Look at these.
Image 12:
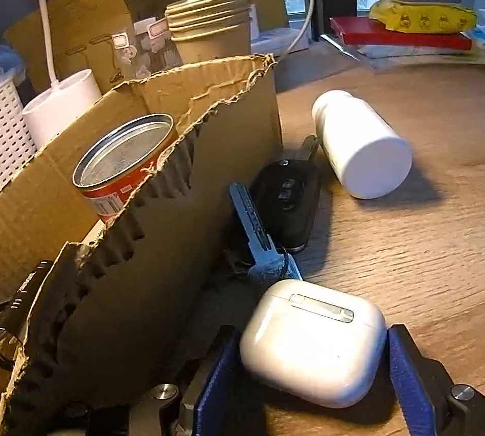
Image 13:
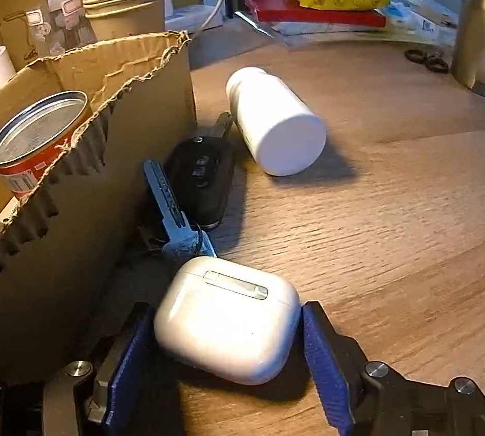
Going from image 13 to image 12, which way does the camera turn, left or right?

left

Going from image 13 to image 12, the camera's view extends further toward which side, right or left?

left

